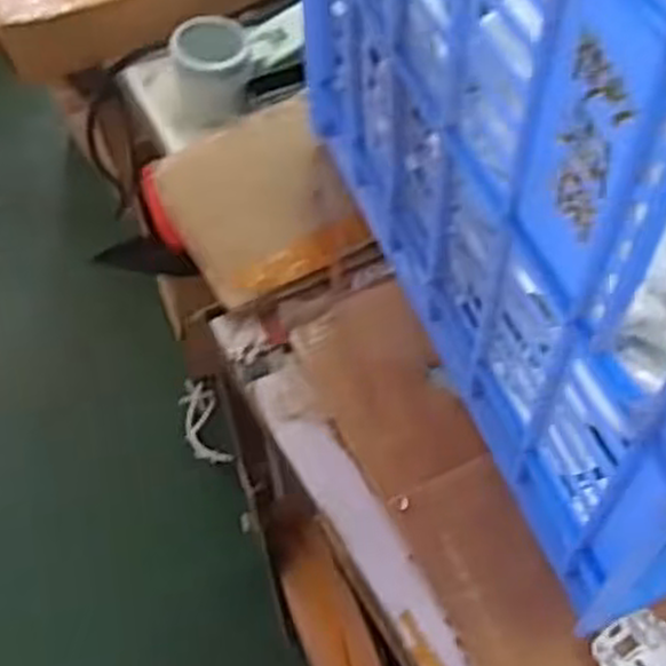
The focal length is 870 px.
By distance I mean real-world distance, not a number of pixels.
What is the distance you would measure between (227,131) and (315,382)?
0.212 metres

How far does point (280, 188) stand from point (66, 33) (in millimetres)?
233

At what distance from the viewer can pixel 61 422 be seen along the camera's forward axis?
4.885 feet

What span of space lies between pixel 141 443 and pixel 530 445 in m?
1.116

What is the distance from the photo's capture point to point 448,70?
0.417 m

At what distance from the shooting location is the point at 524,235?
1.295 ft

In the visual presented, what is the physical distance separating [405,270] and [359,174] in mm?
77

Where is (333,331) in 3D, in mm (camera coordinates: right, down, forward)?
(3, 1, 582)

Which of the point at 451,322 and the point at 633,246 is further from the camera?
the point at 451,322

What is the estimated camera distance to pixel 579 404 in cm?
39.7

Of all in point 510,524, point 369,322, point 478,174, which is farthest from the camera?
point 369,322

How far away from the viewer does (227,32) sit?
2.286 feet

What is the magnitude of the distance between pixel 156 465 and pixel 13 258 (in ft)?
1.376

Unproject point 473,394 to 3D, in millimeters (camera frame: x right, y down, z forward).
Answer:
(84, 37, 507)

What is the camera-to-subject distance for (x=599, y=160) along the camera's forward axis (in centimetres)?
32.9

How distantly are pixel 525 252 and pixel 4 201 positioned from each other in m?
1.344

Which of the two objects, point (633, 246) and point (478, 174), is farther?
point (478, 174)

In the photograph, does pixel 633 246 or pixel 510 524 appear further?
pixel 510 524

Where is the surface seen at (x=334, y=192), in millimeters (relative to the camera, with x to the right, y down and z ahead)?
(4, -96, 646)

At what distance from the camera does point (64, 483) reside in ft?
4.783

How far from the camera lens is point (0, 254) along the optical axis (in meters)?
1.546

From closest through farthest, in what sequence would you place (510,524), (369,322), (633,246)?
(633,246) → (510,524) → (369,322)

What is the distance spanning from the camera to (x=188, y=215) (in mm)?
633
